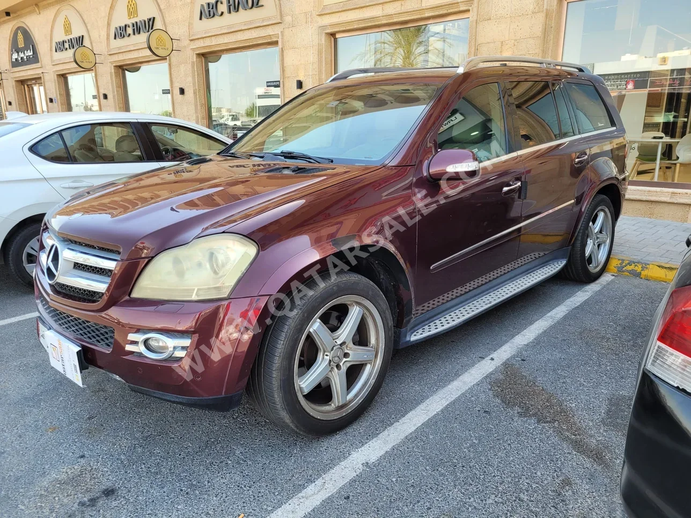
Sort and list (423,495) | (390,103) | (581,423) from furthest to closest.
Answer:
1. (390,103)
2. (581,423)
3. (423,495)

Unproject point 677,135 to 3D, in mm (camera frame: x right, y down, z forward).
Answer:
(5022, -1861, 7602)

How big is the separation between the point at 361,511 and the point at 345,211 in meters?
1.28

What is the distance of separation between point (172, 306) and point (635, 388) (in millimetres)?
1652

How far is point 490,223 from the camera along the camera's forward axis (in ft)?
10.3

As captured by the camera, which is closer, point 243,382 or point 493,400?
point 243,382

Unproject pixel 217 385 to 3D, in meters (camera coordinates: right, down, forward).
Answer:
(-0.52, 0.51, 2.02)

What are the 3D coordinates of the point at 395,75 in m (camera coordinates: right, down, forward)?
(0.34, -1.26, 3.45)

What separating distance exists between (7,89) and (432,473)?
26817 mm

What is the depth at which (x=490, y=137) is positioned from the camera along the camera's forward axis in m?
3.23

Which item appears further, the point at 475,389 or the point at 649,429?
the point at 475,389

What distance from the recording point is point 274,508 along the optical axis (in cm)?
202

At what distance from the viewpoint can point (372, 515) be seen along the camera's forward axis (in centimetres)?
197

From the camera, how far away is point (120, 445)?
2422mm

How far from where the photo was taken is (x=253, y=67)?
1195cm

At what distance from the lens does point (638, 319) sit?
3.88m

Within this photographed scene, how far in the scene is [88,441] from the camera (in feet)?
8.09

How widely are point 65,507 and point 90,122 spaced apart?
13.0ft

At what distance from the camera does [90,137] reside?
4.94 metres

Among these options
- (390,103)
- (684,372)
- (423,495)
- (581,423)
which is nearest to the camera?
(684,372)

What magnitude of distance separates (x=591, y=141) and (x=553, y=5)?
4.48m

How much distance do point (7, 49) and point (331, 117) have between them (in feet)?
81.8
